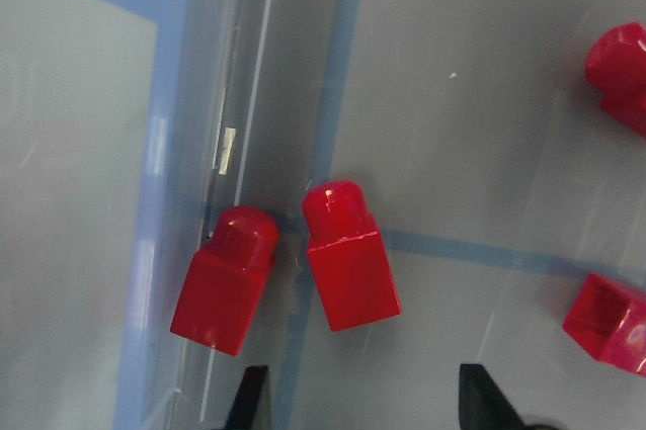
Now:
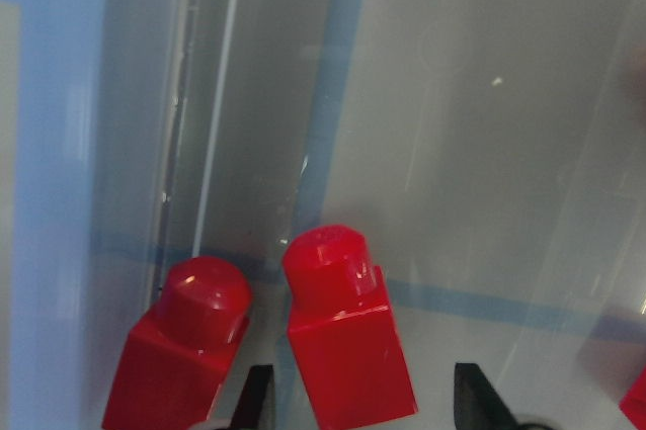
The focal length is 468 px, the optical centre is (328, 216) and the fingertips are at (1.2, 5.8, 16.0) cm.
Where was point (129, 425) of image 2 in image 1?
[190, 328]
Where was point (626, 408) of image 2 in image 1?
[568, 328]
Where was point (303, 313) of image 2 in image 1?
[317, 239]
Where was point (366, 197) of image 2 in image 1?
[362, 165]
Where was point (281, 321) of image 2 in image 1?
[299, 261]
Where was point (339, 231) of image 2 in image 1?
[342, 181]
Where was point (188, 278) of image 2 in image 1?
[235, 219]
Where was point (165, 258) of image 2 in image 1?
[212, 214]
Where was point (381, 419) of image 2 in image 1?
[374, 319]
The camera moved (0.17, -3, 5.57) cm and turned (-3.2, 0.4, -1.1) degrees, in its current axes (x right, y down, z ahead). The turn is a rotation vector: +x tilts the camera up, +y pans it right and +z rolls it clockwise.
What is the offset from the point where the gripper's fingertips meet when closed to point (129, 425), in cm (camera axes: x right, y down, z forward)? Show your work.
In image 1: (190, 328)
Lens distortion: small
Corrected for the turn = (190, 328) rotated by (3.2, -0.4, 1.1) degrees = (186, 298)
Parallax in y = 298 − 425 = -127 px
Pixels from centre = 298 − 216 = 82 px
Depth = (focal length × move down − pixels from centre × move ahead) / parallax = (468 × (-3) − 82 × 5.57) / (-127) = (-1404 − 456.74) / (-127) = -1860.74 / (-127) = 14.7 cm
Right of the camera = (x − centre x) × depth / focal length = (129 − 328) × 14.7 / 468 = -6.3 cm
Down from the camera = (y − centre y) × depth / focal length = (425 − 216) × 14.7 / 468 = 6.6 cm
From the fingertips = (right, down, depth) − fingertips = (-6.3, 6.6, 14.7) − (1.2, 5.8, 16.0) = (-7.5, 0.8, -1.3) cm
Between the fingers? no
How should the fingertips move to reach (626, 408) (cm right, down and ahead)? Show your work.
In image 1: (568, 328)
Lens distortion: small
Corrected for the turn = (568, 328) rotated by (3.2, -0.4, 1.1) degrees = (559, 305)
Parallax in y = 305 − 408 = -103 px
Pixels from centre = 305 − 216 = 89 px
Depth = (focal length × move down − pixels from centre × move ahead) / parallax = (468 × (-3) − 89 × 5.57) / (-103) = (-1404 − 495.73) / (-103) = -1899.73 / (-103) = 18.4 cm
Right of the camera = (x − centre x) × depth / focal length = (626 − 328) × 18.4 / 468 = 11.7 cm
Down from the camera = (y − centre y) × depth / focal length = (408 − 216) × 18.4 / 468 = 7.5 cm
From the fingertips = (right, down, depth) − fingertips = (11.7, 7.5, 18.4) − (1.2, 5.8, 16.0) = (10.5, 1.7, 2.4) cm
Between the fingers? no
